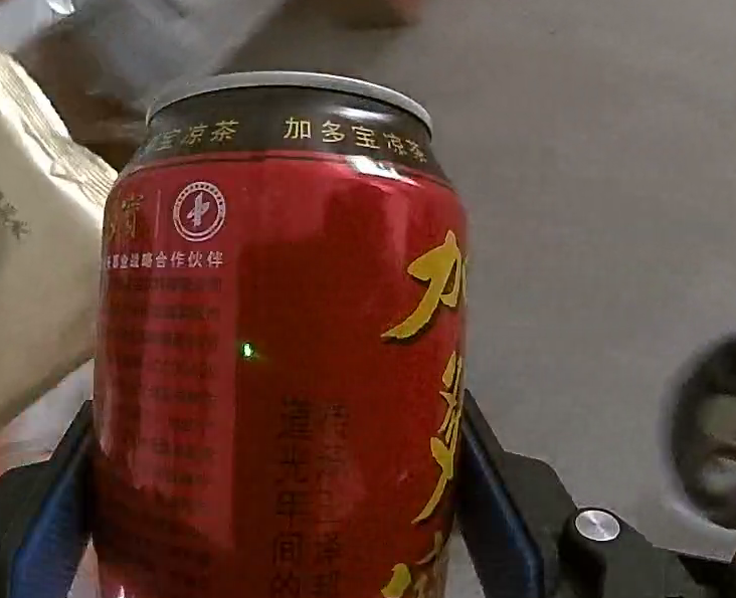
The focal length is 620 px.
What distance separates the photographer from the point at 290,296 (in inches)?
3.10

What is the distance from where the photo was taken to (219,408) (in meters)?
0.078

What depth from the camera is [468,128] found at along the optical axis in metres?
1.206

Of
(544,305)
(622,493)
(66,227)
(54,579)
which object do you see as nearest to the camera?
(54,579)

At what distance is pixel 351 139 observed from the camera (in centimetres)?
8.3

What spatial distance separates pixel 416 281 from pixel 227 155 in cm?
3.1

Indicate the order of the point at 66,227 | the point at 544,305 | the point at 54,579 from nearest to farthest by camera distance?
the point at 54,579
the point at 66,227
the point at 544,305

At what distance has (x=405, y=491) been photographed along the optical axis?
0.284 ft

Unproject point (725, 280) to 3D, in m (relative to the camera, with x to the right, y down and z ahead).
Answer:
(0.579, -0.018, 0.873)

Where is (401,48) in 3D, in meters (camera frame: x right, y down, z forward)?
(0.092, -0.584, 1.367)

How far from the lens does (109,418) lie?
0.284 feet

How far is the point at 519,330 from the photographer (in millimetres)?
1015

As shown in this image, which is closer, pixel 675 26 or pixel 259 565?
pixel 259 565

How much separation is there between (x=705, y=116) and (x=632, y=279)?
0.348 metres

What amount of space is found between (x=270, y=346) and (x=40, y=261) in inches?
5.53

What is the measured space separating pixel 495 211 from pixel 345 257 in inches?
42.21

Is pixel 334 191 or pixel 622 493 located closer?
pixel 334 191

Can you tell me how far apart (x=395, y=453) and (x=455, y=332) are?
2.2 centimetres

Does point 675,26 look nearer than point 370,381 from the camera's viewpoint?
No

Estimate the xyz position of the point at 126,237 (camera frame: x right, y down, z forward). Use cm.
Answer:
(-3.5, -0.9, 8.5)

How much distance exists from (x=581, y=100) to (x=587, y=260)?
338 millimetres

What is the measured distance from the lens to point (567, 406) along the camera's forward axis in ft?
3.057

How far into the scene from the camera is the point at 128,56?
1346mm
